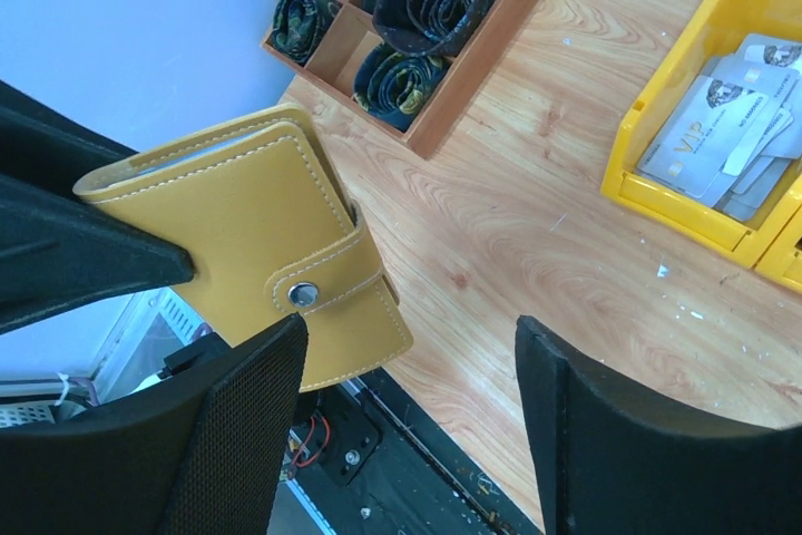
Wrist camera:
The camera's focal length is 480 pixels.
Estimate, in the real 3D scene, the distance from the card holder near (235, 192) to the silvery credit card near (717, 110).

363 mm

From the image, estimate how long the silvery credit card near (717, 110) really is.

88 mm

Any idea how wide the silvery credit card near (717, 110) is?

51 mm

